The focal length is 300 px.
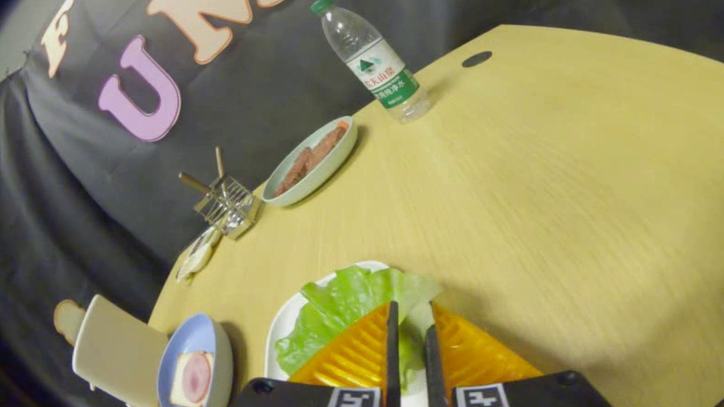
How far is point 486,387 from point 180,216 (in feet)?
3.577

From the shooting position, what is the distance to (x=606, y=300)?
0.105 metres

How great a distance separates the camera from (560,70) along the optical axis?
10.60 inches

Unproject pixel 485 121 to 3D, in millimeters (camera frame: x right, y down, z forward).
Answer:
(131, -102, 296)

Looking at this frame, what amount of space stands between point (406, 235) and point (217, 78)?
2.405 ft

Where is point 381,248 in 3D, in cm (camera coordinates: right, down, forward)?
(1.7, 4.5, 26.3)

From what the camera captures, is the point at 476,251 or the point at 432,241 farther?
the point at 432,241

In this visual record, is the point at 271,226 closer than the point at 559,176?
No

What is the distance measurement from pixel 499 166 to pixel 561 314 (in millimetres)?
154

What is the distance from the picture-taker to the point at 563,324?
11.4 centimetres

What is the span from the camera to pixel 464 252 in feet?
0.646

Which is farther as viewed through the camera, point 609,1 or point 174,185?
point 174,185

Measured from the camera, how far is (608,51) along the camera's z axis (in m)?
0.228

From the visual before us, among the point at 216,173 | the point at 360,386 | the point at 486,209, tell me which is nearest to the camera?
the point at 360,386

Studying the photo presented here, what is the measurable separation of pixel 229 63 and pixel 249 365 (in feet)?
2.486

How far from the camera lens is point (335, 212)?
372 mm

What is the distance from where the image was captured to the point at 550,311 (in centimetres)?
12.4

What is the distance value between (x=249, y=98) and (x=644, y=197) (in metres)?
0.825

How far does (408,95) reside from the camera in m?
0.389

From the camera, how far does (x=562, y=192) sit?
169 millimetres

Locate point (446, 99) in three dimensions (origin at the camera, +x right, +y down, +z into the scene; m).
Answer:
(0.120, -0.175, 0.406)

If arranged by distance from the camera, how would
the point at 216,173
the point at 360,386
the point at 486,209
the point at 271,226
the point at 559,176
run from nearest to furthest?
the point at 360,386, the point at 559,176, the point at 486,209, the point at 271,226, the point at 216,173

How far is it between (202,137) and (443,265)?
32.50 inches
